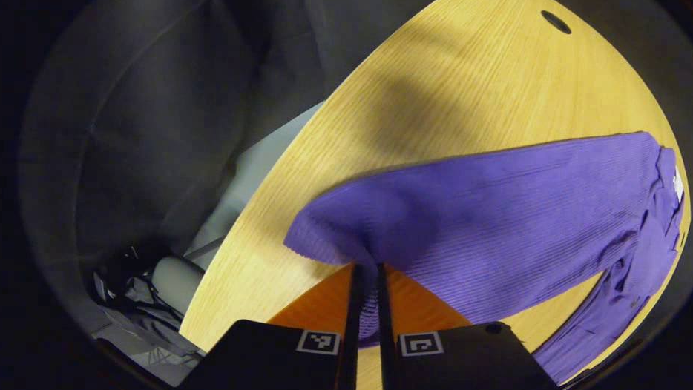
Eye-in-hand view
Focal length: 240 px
Operator: What is the true 3D distance from the wooden worktop seen at x=474, y=66 to the purple garment seen at x=489, y=222?
Robot: approximately 15.1 cm
Operator: How far from the camera would you say the purple garment seen at x=489, y=222 is?
Robot: approximately 15.4 cm
Operator: From the camera's point of view, is the spot at x=352, y=57 more than 40 cm away? True or false?
Robot: true
Operator: Less than 7 cm from the camera: is that where the spot at x=432, y=227 is? True or false?
Robot: false
